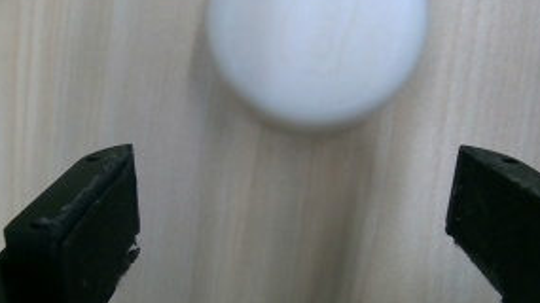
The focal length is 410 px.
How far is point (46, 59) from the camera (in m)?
0.161
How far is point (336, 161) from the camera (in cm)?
15.0
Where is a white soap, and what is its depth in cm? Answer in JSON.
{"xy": [317, 8], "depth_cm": 11.3}
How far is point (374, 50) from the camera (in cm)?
11.2
